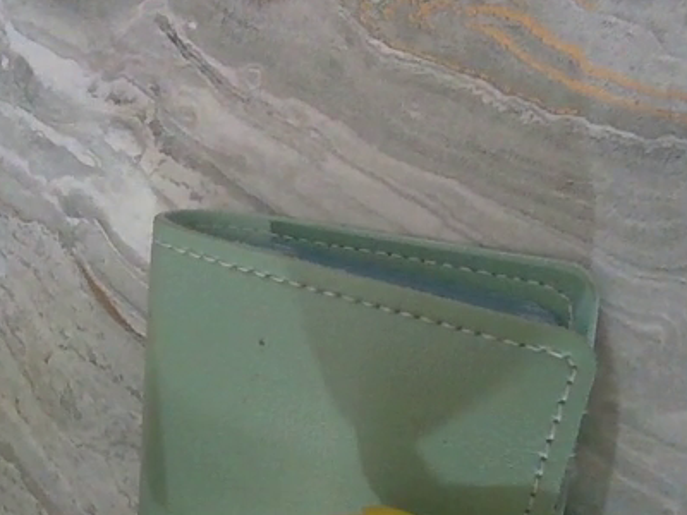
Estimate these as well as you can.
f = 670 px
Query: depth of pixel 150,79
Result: roughly 5.4 inches
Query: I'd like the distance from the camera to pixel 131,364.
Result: roughly 5.8 inches
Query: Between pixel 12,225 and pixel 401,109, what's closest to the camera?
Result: pixel 401,109
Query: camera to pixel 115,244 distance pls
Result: roughly 5.7 inches
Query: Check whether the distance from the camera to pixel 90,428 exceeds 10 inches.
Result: no
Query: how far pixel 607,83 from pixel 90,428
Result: roughly 5.1 inches
